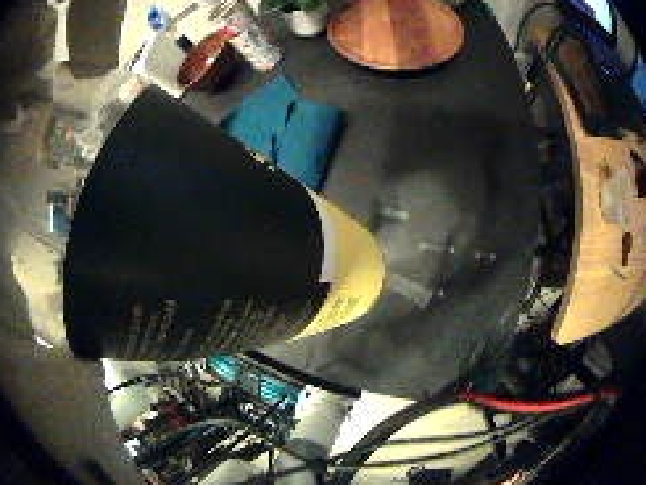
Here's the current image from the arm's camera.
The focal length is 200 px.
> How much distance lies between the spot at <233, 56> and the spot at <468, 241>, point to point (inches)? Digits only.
25.2
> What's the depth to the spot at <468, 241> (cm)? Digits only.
25.5
